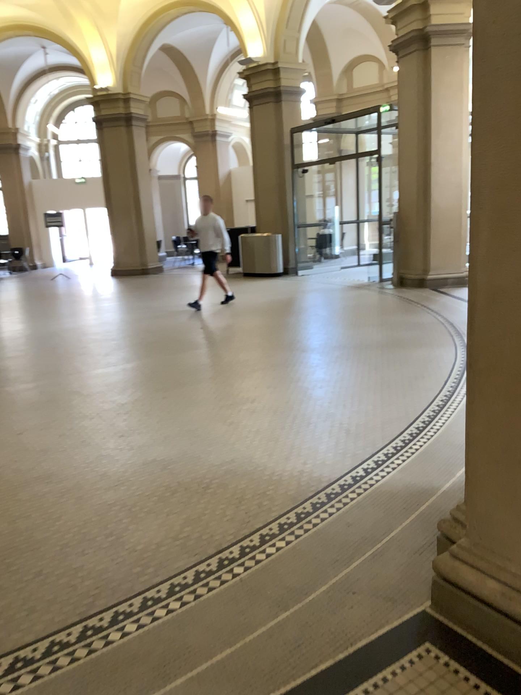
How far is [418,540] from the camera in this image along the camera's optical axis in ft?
8.46

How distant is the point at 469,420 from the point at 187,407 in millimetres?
2923

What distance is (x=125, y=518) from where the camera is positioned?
2.91 m

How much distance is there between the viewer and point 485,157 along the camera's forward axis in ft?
5.68

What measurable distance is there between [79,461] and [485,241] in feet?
9.24

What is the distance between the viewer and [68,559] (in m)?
2.58

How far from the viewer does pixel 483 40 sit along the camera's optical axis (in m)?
1.67

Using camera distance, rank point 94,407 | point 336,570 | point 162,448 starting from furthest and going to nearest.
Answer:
1. point 94,407
2. point 162,448
3. point 336,570

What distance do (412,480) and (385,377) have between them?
183 cm

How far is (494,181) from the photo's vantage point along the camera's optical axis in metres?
1.72

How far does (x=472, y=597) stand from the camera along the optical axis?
1.96 meters

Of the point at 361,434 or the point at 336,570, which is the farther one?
the point at 361,434

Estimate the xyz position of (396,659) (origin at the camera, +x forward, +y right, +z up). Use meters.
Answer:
(1.91, 0.44, -1.03)

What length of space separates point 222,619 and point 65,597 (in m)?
0.67

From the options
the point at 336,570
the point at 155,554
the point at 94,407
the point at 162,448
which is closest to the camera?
the point at 336,570

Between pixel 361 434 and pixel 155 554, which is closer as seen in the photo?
pixel 155 554

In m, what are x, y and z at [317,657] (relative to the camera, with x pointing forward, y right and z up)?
(1.93, 0.19, -1.03)

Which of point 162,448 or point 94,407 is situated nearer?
point 162,448

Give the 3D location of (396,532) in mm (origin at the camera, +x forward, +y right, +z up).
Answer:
(2650, 613, -850)

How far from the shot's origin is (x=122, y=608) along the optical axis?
7.31 ft

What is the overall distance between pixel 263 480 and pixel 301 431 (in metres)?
0.76

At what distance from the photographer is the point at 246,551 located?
8.40ft

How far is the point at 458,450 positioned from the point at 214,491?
1.47m
